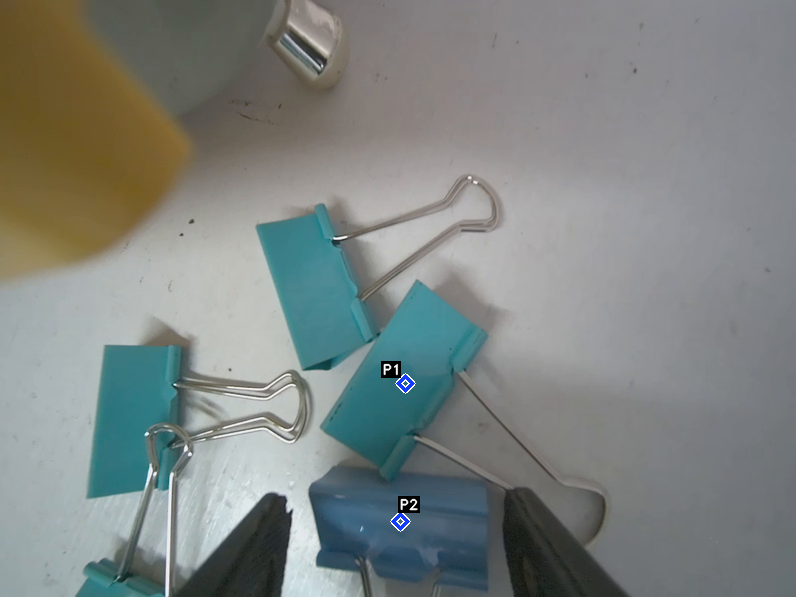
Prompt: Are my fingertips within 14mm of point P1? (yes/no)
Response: No

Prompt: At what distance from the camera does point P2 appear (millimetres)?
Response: Around 87mm

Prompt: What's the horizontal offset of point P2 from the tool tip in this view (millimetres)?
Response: 3mm to the right

